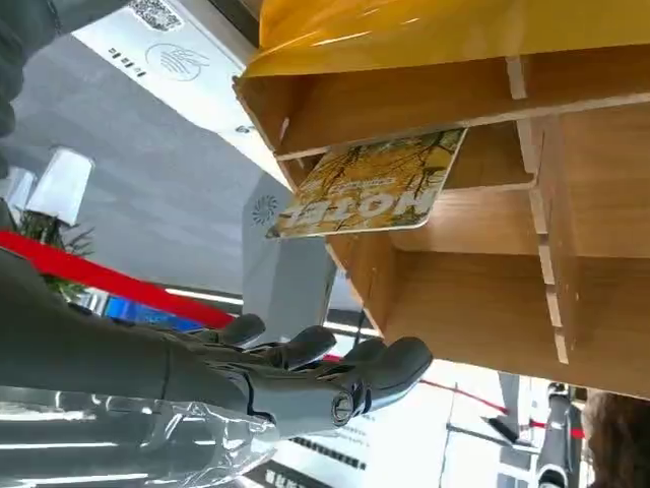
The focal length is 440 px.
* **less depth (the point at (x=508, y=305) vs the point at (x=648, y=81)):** The point at (x=648, y=81).
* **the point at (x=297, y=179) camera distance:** 20 centimeters.
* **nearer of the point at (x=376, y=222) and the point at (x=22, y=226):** The point at (x=376, y=222).
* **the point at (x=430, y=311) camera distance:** 25 centimeters.
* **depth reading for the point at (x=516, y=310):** 23 centimeters.
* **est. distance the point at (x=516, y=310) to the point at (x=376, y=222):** 14 centimeters.
